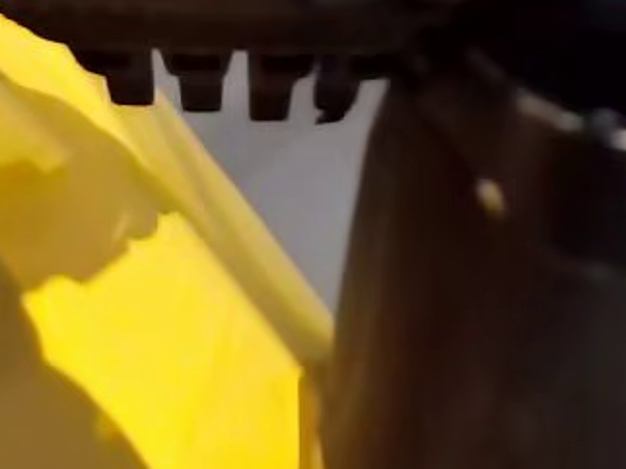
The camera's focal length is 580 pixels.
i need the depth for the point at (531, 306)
roughly 1.9 in
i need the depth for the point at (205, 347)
roughly 6.0 in
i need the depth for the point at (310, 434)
roughly 6.7 in
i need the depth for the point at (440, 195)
roughly 2.1 in
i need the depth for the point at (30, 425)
roughly 3.3 in
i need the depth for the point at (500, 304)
roughly 2.0 in
